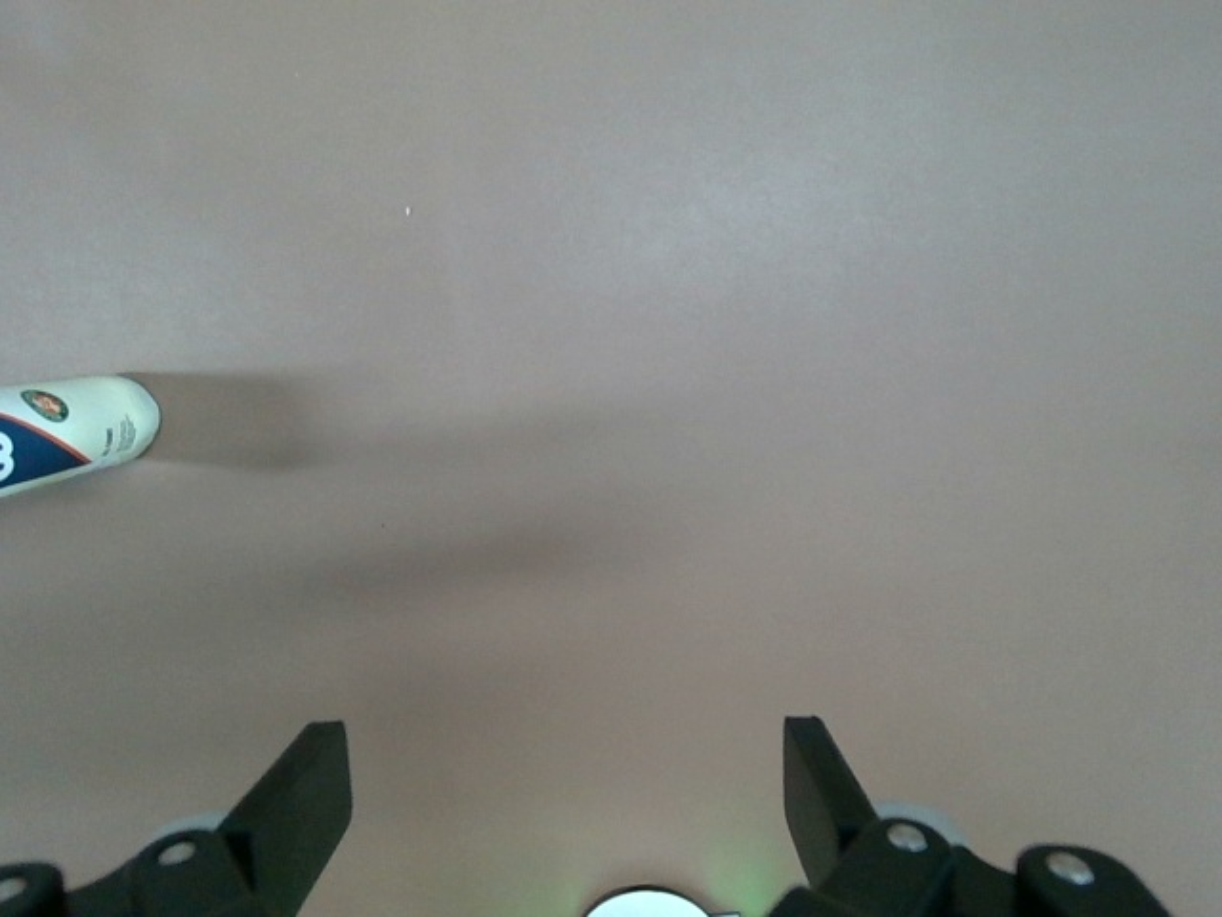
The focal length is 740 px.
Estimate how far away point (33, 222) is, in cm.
58.5
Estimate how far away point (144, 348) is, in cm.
60.4
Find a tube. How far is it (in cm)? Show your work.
Pixel: (79, 438)
Edge pixels: (72, 378), (83, 471)
Apparent span = √((83 − 72)² + (471 − 378)²) = 94 px
Real span ≈ 7.1 cm
Depth = focal length × real span / apparent span = 740 × 7.1 / 94 = 55.9 cm
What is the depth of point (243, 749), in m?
0.68
